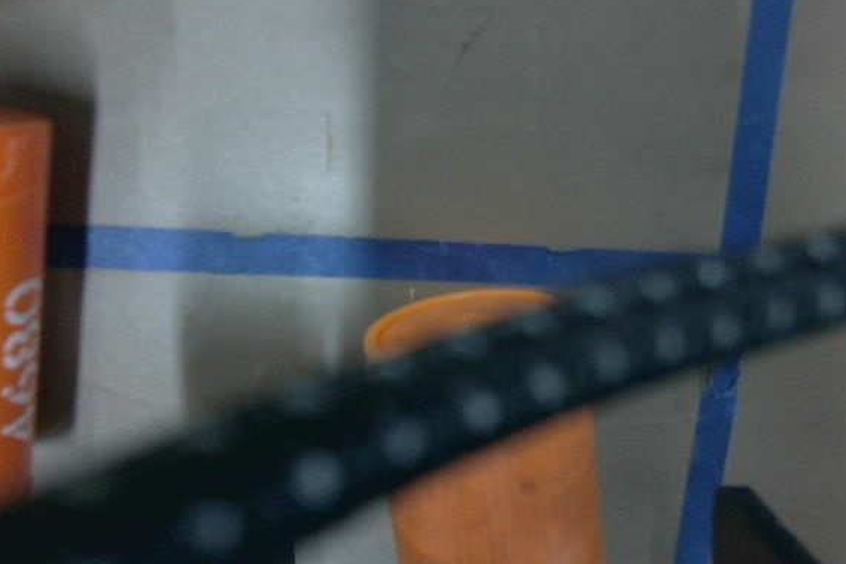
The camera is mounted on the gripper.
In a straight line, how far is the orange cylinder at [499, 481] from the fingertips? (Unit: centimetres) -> 1.6 centimetres in a straight line.
